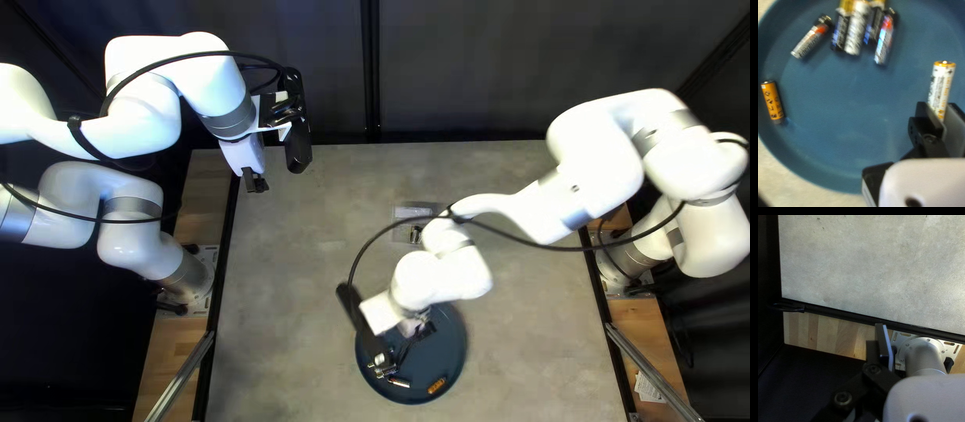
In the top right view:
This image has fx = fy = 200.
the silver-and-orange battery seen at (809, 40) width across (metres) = 0.014
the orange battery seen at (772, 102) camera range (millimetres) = 219
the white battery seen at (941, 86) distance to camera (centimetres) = 13.5
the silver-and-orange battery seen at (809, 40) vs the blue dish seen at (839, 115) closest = silver-and-orange battery
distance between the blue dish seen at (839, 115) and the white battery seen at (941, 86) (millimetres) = 128
